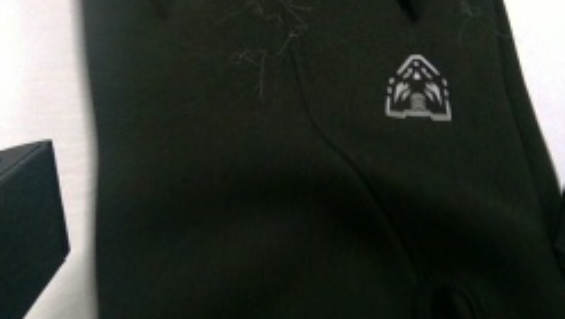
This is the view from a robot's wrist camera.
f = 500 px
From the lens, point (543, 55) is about 5.6 inches away.
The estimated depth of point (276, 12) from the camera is 4.9 inches.
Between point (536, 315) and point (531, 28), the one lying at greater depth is point (531, 28).
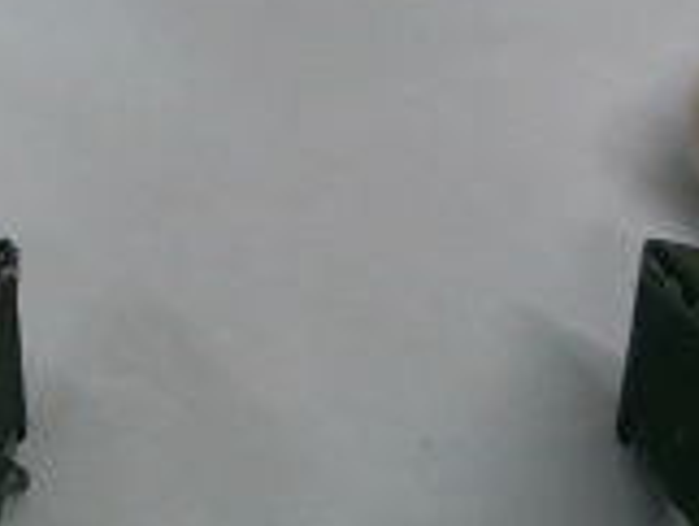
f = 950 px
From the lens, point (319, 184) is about 4.9 inches away.
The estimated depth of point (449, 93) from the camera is 5.3 inches.
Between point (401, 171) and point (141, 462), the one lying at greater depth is point (401, 171).
